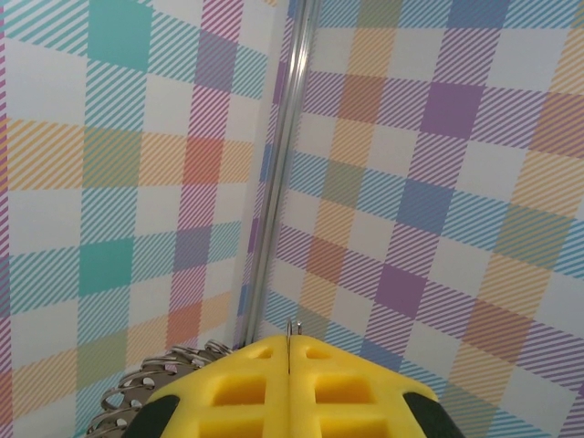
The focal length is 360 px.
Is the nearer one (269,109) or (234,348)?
(269,109)

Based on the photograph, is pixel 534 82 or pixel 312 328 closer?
pixel 534 82

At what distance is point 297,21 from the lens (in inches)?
29.57

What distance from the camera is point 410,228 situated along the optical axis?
688 mm

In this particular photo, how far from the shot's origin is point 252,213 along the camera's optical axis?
2.747ft

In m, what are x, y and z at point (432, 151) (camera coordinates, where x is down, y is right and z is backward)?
(-0.126, 0.264, -0.648)

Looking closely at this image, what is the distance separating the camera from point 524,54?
0.550 metres

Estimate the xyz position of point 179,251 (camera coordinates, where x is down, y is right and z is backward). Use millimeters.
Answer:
(60, -208, -693)

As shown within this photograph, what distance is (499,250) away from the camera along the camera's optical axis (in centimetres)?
60.2

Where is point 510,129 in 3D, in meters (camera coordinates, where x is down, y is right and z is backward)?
(-0.147, 0.361, -0.573)

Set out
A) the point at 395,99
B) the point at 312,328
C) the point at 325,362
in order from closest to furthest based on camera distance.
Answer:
1. the point at 325,362
2. the point at 395,99
3. the point at 312,328

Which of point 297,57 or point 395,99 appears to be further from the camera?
point 297,57

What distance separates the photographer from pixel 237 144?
734mm

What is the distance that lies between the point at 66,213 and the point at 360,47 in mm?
600

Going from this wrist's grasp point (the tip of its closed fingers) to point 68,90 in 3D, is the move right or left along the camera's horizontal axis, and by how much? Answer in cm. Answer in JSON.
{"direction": "left", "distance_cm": 28.2}

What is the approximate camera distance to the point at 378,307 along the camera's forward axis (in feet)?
2.451

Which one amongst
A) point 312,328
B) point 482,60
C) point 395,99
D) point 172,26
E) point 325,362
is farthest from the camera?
point 312,328

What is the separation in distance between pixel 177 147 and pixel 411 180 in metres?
0.431

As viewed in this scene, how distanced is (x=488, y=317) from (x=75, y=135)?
71.6 cm

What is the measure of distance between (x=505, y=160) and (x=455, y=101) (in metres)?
0.129

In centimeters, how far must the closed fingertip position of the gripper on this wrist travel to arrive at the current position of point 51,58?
50.3

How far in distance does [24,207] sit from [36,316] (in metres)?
0.165

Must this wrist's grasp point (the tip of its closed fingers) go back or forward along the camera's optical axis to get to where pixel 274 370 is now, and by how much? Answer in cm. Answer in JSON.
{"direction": "back", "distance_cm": 2.0}

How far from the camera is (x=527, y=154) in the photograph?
22.15 inches

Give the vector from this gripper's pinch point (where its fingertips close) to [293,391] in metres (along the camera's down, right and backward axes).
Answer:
(-0.004, 0.000, 0.027)

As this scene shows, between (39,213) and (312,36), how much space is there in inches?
24.18

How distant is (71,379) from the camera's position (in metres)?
0.585
